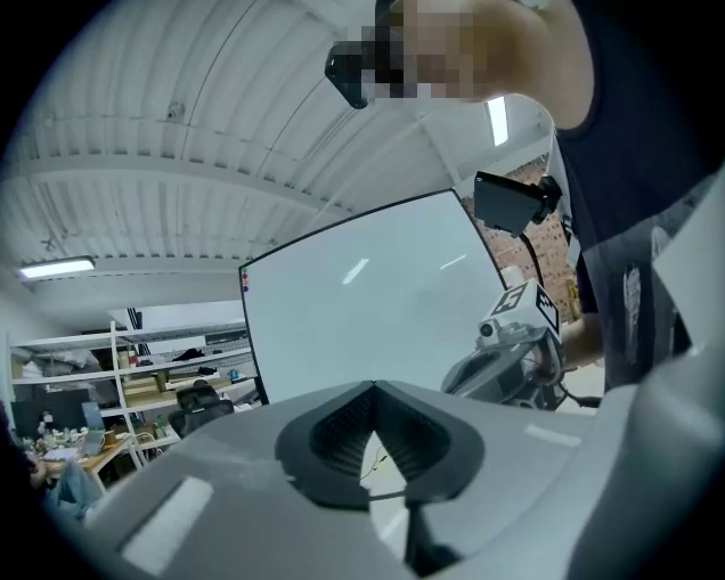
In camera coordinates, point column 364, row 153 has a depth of 162.4 centimeters.
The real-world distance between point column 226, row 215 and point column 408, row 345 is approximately 231.3 centimeters.
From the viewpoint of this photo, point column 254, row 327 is 70.2 centimeters away.
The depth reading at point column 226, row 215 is 163.7 centimeters.
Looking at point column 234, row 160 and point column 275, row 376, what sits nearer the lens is point column 275, row 376.
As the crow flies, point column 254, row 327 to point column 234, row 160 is 153.5 centimeters.
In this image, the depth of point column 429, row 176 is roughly 233.7 centimeters.
